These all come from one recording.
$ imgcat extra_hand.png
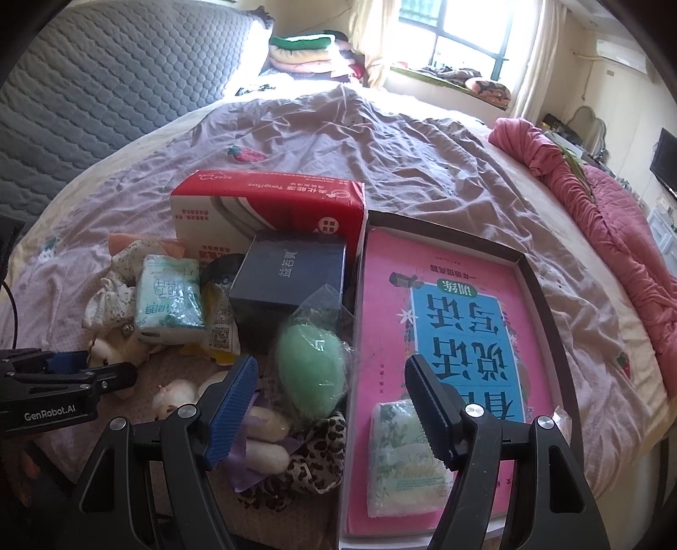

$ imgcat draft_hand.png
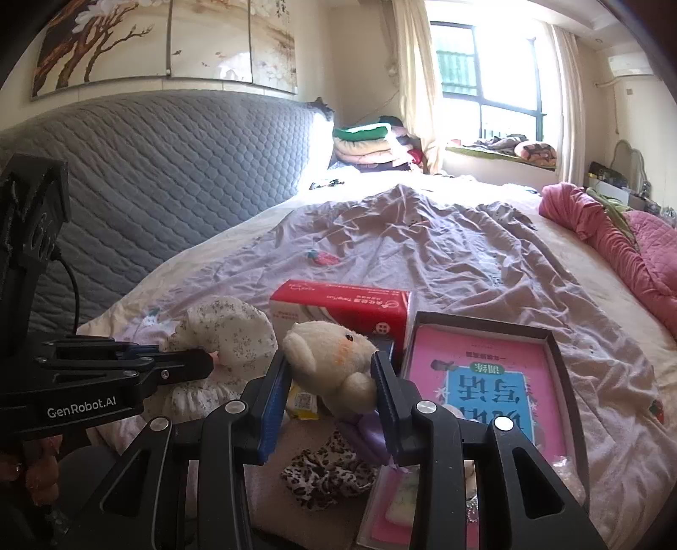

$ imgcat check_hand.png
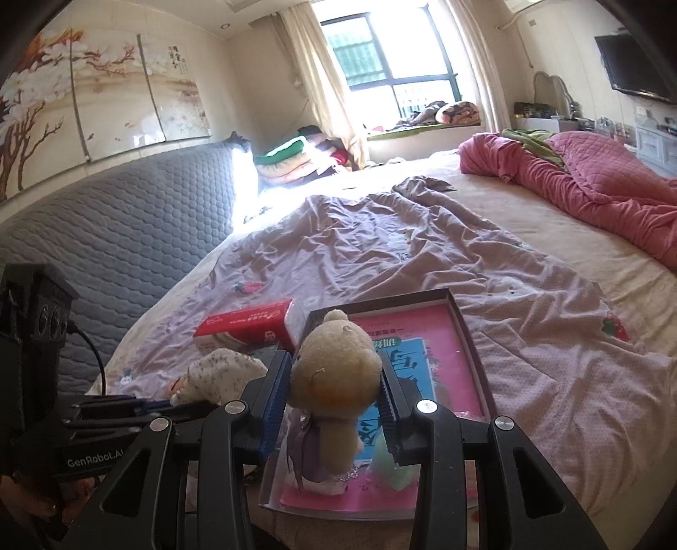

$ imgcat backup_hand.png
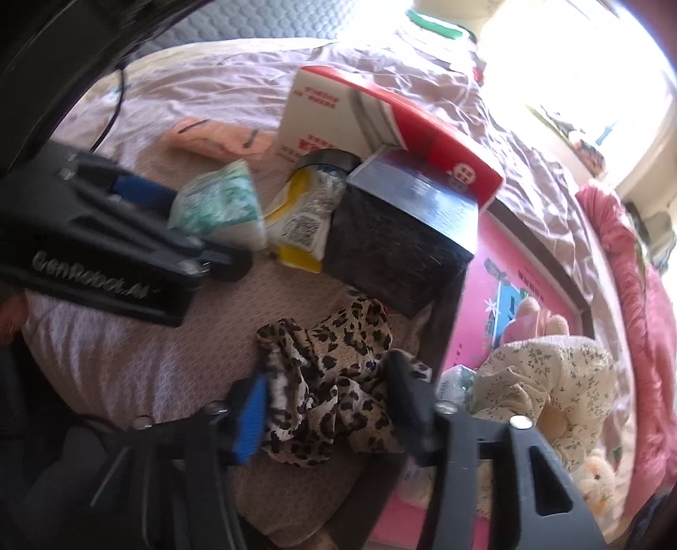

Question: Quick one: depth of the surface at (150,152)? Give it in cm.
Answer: 15.4

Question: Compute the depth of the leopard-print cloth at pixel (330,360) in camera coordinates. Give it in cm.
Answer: 11.0

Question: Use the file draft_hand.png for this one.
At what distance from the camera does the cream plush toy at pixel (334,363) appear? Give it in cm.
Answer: 10.7

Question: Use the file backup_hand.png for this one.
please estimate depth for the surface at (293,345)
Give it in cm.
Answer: 11.3

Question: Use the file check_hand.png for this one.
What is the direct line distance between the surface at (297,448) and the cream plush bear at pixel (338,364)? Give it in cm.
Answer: 5.4

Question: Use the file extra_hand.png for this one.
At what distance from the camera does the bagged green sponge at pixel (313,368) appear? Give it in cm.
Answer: 13.7

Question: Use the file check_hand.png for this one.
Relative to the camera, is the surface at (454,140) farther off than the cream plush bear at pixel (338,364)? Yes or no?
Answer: yes

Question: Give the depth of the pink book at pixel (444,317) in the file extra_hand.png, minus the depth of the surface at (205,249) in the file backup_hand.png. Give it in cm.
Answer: 13.2

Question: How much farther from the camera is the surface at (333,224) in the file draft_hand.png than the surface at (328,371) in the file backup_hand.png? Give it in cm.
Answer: 60.6

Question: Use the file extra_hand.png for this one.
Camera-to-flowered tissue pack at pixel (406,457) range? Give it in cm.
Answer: 12.8

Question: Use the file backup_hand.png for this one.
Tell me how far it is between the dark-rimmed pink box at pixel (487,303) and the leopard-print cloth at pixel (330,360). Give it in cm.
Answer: 14.4

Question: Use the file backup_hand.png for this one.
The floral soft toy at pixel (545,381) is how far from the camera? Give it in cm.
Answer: 8.1

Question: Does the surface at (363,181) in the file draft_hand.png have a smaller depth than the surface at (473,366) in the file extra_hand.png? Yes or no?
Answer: no

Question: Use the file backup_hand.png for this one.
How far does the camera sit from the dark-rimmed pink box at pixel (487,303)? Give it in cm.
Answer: 18.2

